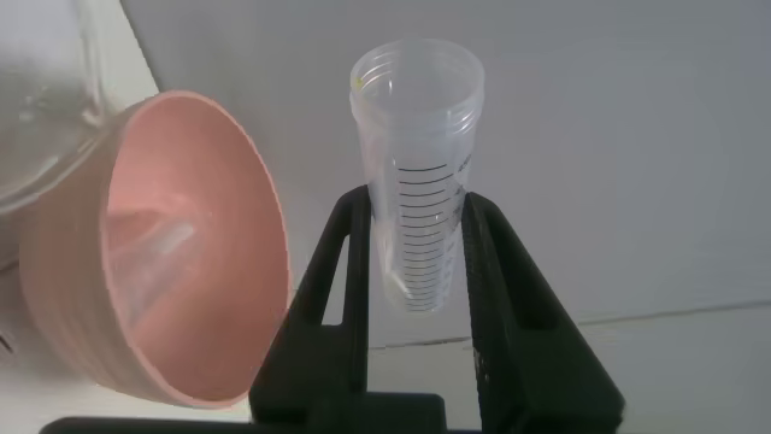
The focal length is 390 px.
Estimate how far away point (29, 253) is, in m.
0.141
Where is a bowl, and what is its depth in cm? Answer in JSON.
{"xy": [181, 252], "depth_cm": 23.3}
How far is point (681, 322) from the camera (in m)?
0.351
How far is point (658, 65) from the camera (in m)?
0.257
